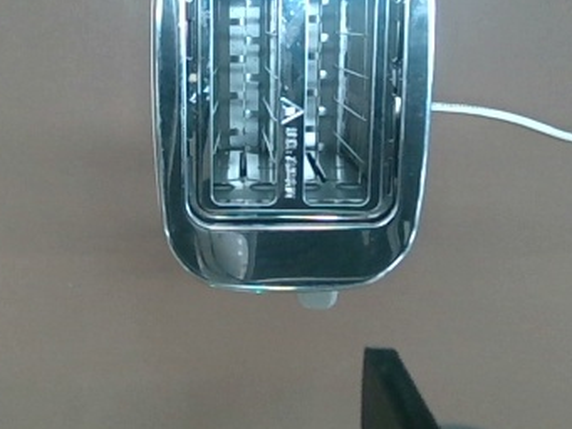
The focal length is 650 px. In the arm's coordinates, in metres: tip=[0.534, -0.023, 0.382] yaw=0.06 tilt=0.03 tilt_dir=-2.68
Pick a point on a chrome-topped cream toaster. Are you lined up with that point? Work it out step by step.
Chrome-topped cream toaster: pixel (291, 67)
Going straight down, the gripper lands at: (209, 184)
Gap right in the picture ≈ 0.047 m
Gap up in the picture ≈ 0.065 m
Picture right, in the arm's axes = (cos(yaw), sin(yaw)) = (cos(0.06), sin(0.06)) = (0.998, 0.060)
Picture up, in the arm's axes = (-sin(yaw), cos(yaw)) = (-0.060, 0.998)
Move = gap right × picture right + gap up × picture up = 0.047 × (0.998, 0.060) + 0.065 × (-0.060, 0.998) = (0.043, 0.068) m
Goal = tip + move = (0.534, -0.023) + (0.043, 0.068) = (0.577, 0.045) m
Length of the move = √(0.043² + 0.068²) = 0.080 m
Lined up (within 0.02 m)? 0.080 ≥ 0.02, so no
